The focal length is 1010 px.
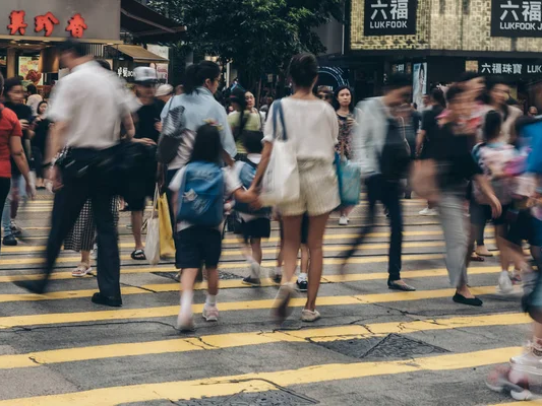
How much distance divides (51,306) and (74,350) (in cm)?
151

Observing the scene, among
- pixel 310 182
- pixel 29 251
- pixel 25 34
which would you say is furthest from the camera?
pixel 25 34

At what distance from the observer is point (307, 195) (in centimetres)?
745

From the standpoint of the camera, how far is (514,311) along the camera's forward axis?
336 inches

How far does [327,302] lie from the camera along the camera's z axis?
28.3ft

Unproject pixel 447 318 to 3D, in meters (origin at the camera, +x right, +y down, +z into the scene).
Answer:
(1.42, 0.92, 8.11)

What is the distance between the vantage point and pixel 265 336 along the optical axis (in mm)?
7195

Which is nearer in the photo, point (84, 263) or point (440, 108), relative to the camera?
point (84, 263)

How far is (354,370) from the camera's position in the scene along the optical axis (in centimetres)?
633

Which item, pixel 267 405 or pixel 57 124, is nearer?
pixel 267 405

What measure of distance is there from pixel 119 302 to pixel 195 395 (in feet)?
8.40

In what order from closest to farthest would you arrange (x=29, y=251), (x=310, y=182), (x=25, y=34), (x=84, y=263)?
(x=310, y=182) → (x=84, y=263) → (x=29, y=251) → (x=25, y=34)

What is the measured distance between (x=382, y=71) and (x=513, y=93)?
4409mm

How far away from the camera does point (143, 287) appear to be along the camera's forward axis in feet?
29.5

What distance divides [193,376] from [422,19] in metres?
25.7

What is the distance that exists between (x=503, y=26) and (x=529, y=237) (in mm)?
23466

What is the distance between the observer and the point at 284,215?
24.7ft

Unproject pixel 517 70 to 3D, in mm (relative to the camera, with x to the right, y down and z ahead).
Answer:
(7670, -4136, 31621)

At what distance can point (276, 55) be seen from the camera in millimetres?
29549

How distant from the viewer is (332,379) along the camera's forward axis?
20.1ft

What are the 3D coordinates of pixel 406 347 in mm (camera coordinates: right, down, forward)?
(940, 1007, 7042)

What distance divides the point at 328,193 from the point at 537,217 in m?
2.35
